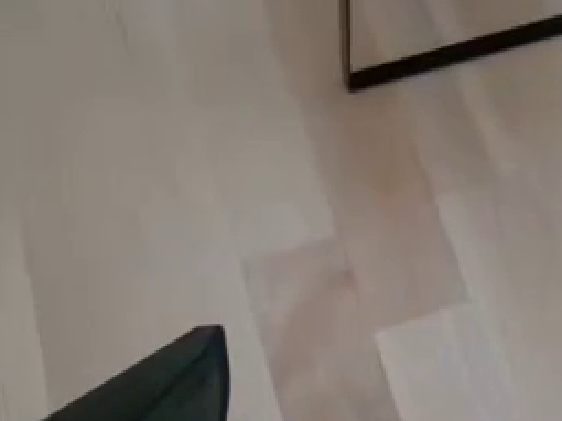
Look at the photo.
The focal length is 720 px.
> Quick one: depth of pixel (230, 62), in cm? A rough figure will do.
around 37 centimeters
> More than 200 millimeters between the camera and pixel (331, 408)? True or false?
true
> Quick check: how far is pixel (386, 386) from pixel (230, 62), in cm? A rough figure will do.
around 18 centimeters
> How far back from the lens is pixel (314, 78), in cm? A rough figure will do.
around 36 centimeters
